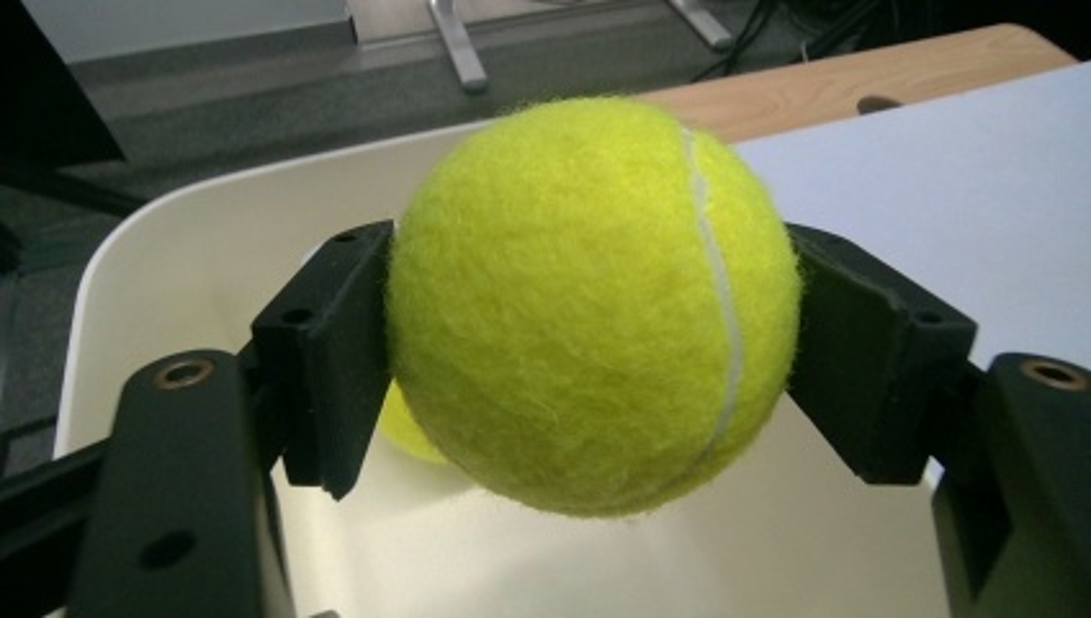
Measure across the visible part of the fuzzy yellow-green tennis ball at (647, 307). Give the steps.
Real size ≈ 6.5 cm
Edge pixels: (389, 307), (796, 307)
Size in the image = 796 − 389 = 407 px
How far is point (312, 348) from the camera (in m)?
0.075
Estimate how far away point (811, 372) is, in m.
0.096
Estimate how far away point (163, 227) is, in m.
0.171
